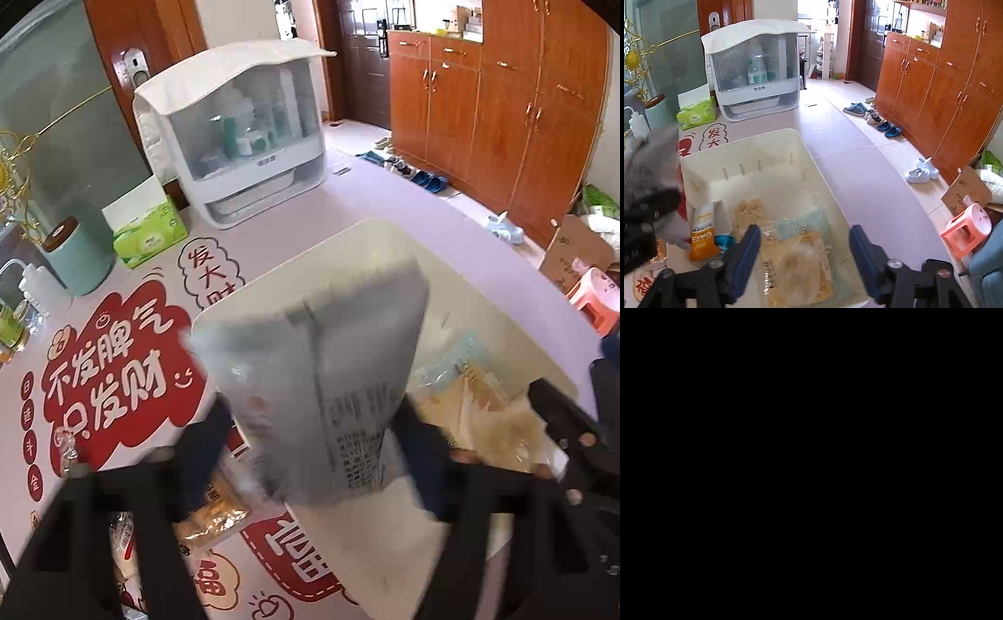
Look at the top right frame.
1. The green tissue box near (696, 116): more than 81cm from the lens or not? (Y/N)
N.
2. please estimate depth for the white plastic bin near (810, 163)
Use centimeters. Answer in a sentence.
The camera sees the white plastic bin near (810, 163) at a depth of 29cm.
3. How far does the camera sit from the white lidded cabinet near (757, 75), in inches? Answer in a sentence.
The white lidded cabinet near (757, 75) appears at a camera distance of 18in.
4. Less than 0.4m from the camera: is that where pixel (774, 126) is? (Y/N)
N.
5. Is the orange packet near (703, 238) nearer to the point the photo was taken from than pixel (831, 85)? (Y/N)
Y.
